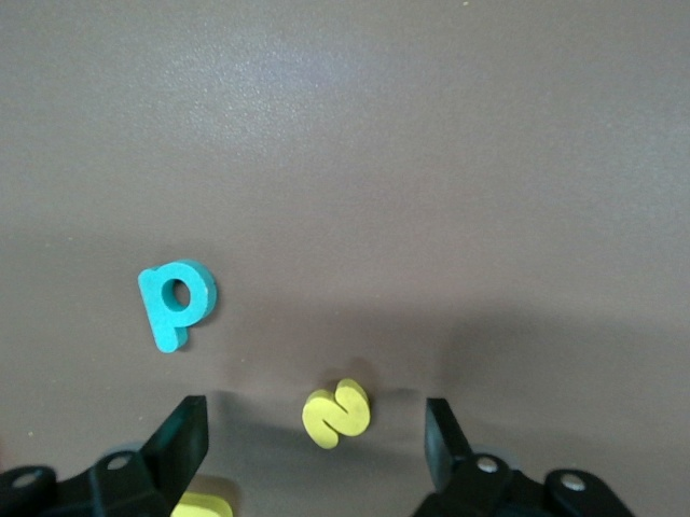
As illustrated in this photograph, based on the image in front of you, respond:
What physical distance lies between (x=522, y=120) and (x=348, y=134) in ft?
0.201

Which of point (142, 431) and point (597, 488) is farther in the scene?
point (142, 431)

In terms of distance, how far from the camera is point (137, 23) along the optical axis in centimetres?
15.0

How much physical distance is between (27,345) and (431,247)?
0.537ft

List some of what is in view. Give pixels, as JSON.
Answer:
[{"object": "yellow letter", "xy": [206, 502]}]

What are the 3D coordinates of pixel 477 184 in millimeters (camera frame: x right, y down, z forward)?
(46, -27, 149)

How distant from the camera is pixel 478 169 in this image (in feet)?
0.486

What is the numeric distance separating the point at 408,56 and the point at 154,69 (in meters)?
0.092

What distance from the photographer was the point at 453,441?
0.395 ft

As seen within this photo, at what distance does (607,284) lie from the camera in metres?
0.150

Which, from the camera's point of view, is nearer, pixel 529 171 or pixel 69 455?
pixel 529 171

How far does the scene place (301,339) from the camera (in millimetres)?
158

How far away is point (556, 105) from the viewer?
0.144 m

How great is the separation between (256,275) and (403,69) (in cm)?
9.1

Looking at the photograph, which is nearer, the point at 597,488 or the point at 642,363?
the point at 597,488

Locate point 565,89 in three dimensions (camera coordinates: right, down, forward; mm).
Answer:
(76, -59, 144)

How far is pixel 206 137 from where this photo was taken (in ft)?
0.500

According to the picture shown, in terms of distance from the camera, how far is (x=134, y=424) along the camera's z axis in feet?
0.544
